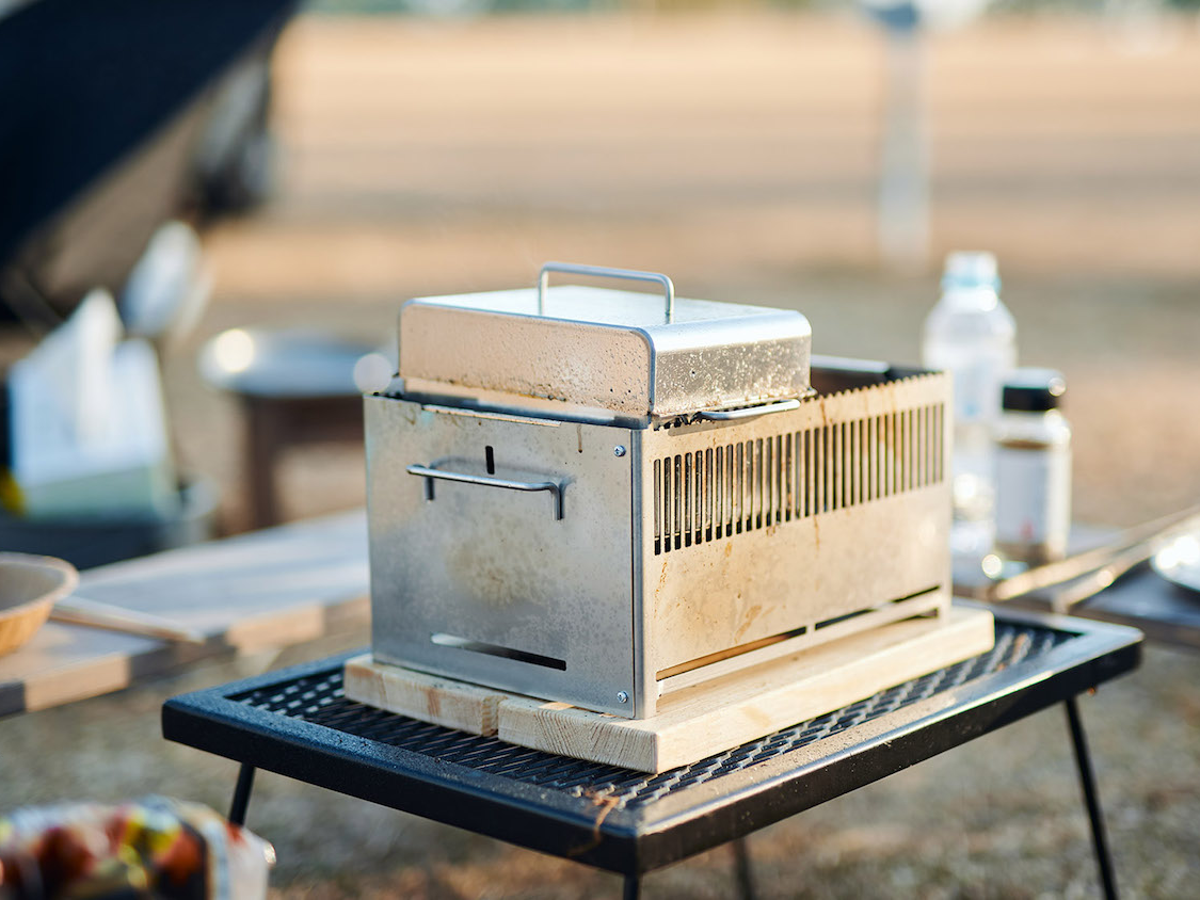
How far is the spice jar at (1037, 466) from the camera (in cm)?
202.5
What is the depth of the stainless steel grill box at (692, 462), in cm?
171.8
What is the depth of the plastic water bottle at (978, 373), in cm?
216.3
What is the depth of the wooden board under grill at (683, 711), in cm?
173.4
